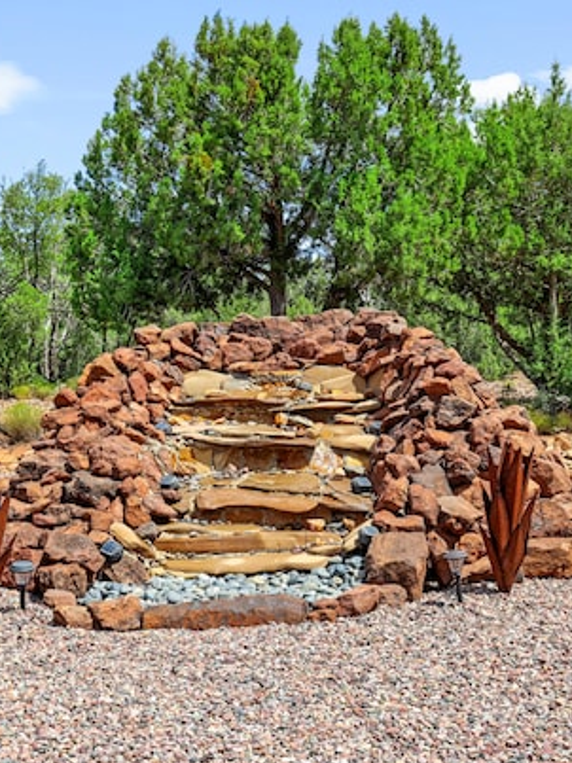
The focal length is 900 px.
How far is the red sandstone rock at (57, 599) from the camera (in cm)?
556.8
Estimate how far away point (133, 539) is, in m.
6.338
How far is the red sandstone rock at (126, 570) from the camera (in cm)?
605.9
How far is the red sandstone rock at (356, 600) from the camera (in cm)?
526.2
